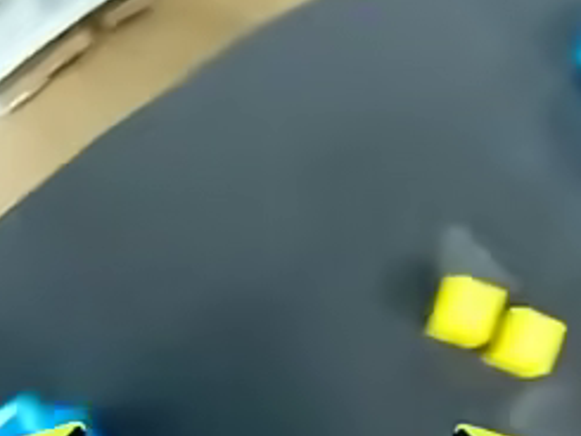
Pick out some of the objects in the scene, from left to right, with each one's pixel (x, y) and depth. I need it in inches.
- yellow cube: [465, 313], 10.2 in
- yellow cube: [530, 342], 9.7 in

